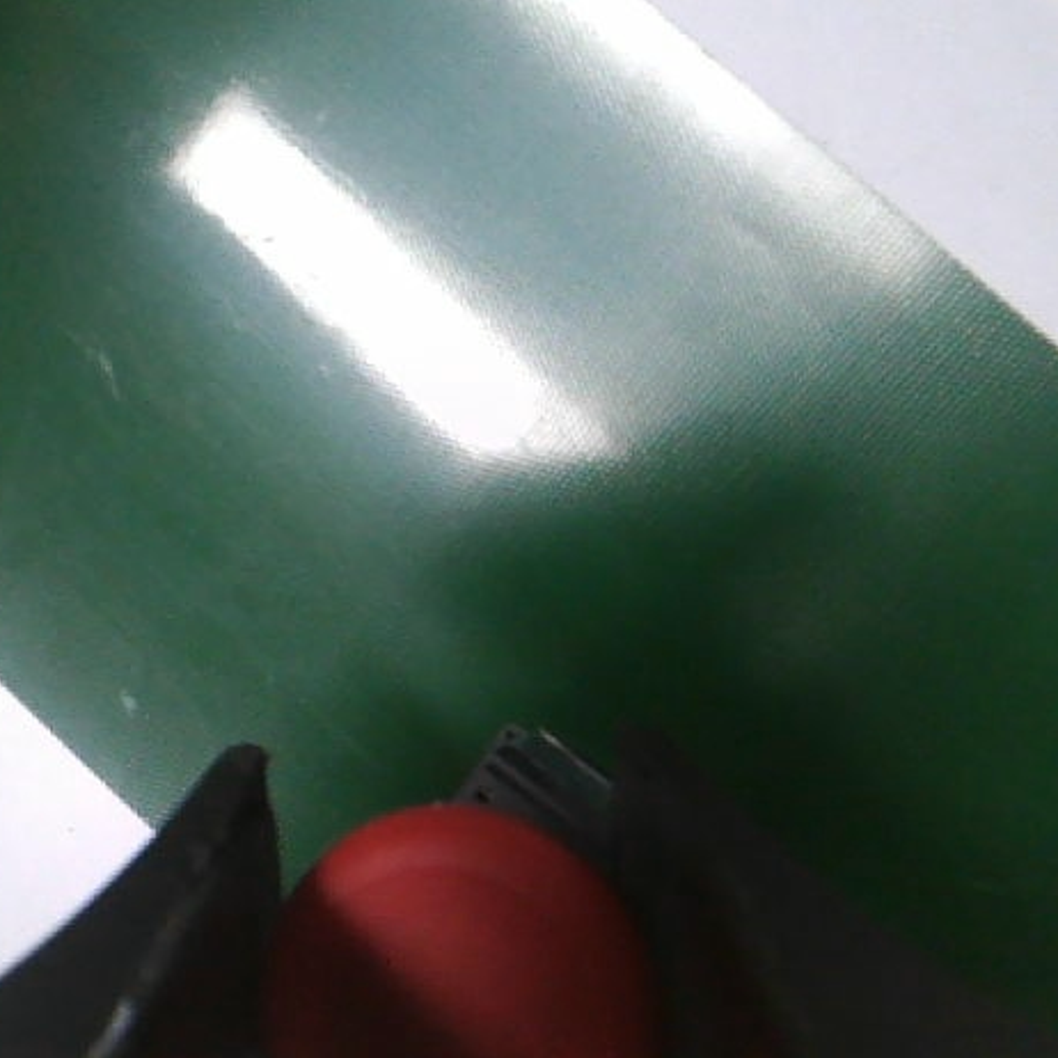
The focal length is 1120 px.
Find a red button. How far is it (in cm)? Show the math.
Pixel: (454, 958)
Edge pixels: (273, 951), (644, 951)
Span in the image = 644 - 273 = 371 px
True span ≈ 3.2 cm
Depth = focal length × true span / span in the image = 1120 × 3.2 / 371 = 9.7 cm
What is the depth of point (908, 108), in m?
0.234
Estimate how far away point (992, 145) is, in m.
0.232
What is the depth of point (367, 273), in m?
0.180
